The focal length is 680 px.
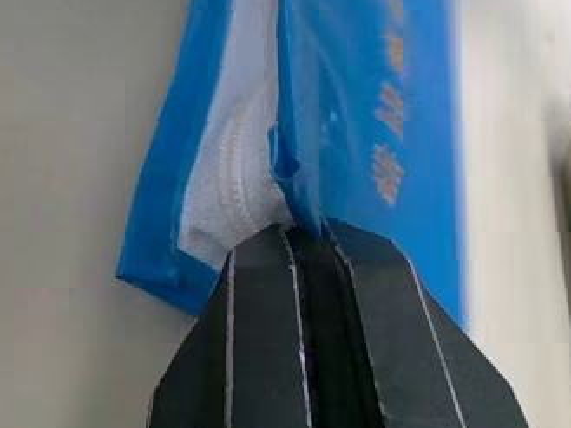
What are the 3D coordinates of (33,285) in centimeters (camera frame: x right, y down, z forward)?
(-3.7, 1.0, 9.8)

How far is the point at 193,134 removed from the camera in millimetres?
114

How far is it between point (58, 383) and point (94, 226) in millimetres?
25

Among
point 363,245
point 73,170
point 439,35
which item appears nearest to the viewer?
point 363,245

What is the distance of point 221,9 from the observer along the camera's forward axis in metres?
0.132

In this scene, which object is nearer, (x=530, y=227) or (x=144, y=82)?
(x=144, y=82)

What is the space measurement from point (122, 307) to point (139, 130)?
0.033 meters

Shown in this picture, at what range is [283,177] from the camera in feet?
0.338

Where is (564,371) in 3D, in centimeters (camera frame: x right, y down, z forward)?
(9.3, 5.3, 23.8)

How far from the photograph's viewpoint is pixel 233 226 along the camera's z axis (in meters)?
0.103

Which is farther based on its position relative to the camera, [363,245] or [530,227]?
[530,227]

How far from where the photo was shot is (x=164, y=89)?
128 mm

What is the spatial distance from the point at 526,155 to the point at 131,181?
0.672 feet

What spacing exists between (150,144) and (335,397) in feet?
0.227

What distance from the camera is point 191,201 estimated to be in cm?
10.6

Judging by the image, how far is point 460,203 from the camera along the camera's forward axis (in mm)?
206

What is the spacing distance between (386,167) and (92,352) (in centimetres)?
7.9

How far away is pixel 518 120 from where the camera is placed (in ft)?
0.931

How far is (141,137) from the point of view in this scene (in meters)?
0.120

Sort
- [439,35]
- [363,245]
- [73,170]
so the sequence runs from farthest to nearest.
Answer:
[439,35]
[73,170]
[363,245]

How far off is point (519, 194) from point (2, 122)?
20.3 cm

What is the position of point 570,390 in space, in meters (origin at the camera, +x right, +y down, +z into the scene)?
(0.094, 0.058, 0.235)

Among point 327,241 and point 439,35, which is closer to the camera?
point 327,241
